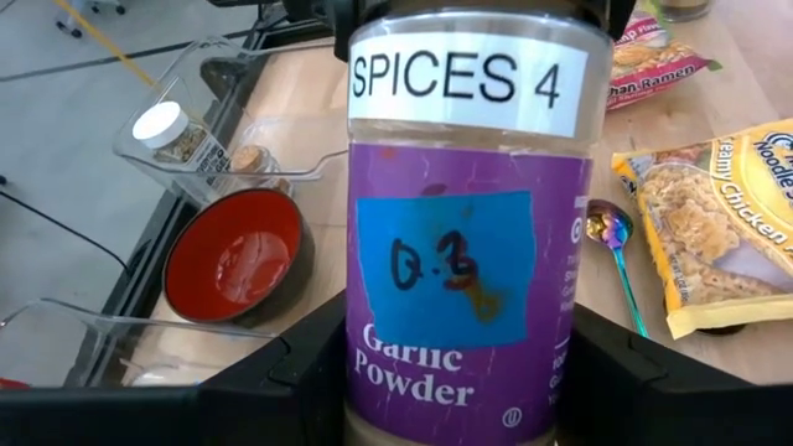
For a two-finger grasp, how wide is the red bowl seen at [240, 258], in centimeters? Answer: Close to 11.1 centimeters.
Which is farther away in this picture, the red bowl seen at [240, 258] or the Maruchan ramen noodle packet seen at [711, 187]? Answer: The red bowl lies farther out.
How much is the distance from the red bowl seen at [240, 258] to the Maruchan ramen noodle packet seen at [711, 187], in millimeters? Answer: ~340 millimeters
